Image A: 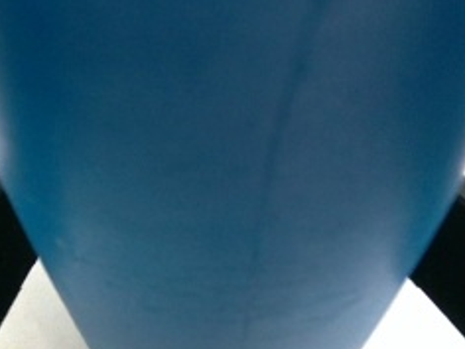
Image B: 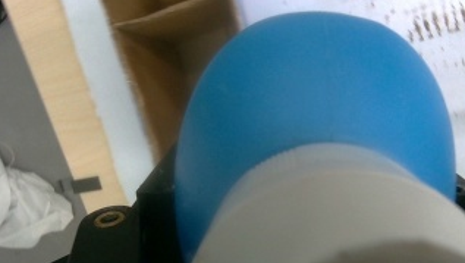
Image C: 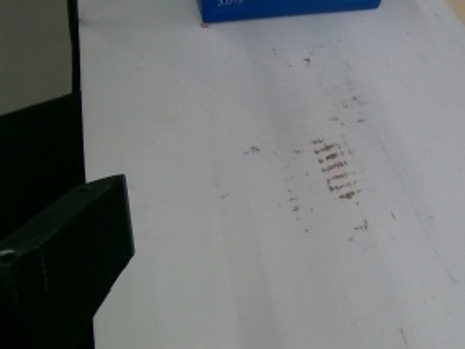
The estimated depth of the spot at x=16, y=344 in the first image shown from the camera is 0.145 m.
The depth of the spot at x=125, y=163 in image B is 0.463 m.
